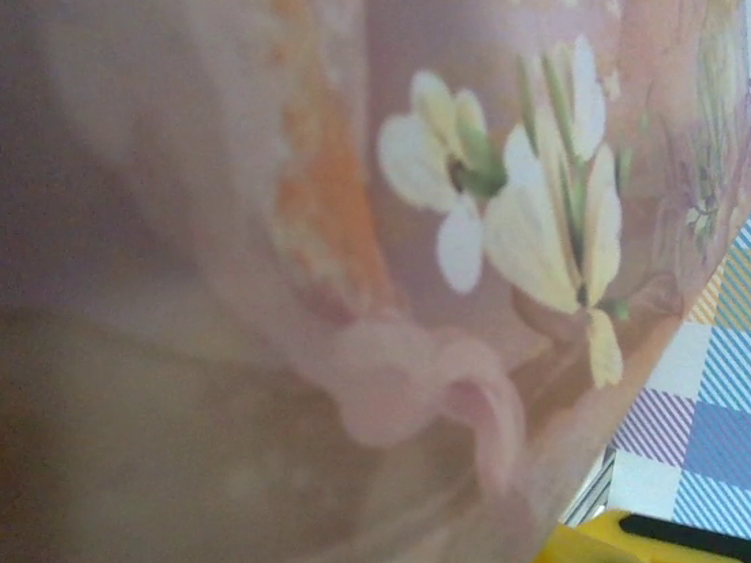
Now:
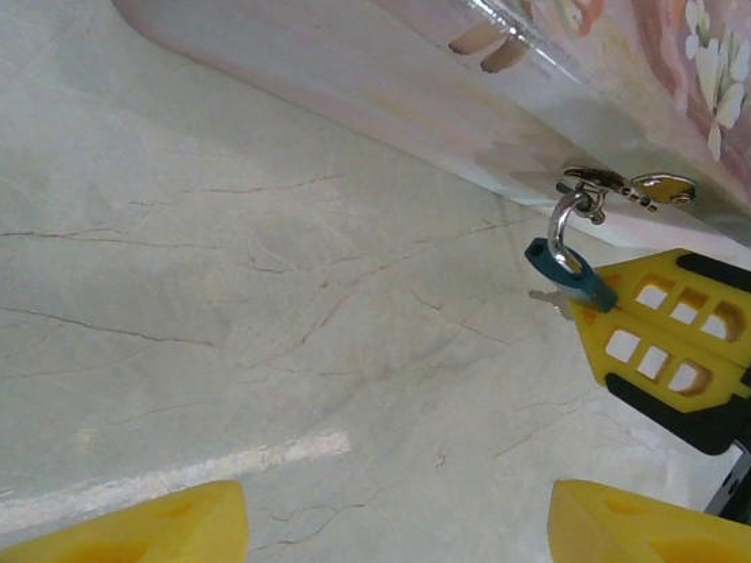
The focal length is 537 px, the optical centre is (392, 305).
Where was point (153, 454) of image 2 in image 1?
out of view
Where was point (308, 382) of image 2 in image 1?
out of view
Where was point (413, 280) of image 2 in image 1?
out of view
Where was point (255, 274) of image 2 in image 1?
out of view
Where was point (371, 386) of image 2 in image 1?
out of view
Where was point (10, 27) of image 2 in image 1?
out of view
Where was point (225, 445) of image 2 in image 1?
out of view
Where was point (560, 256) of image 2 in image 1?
moved
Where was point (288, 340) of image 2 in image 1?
out of view
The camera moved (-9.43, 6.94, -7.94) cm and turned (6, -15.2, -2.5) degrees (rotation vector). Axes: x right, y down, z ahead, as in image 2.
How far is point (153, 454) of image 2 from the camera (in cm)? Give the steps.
Same point in image 1: out of view, so can't triangulate
Depth ~ 14.3 cm
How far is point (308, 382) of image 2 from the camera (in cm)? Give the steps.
Same point in image 1: out of view, so can't triangulate
Depth ~ 16.9 cm
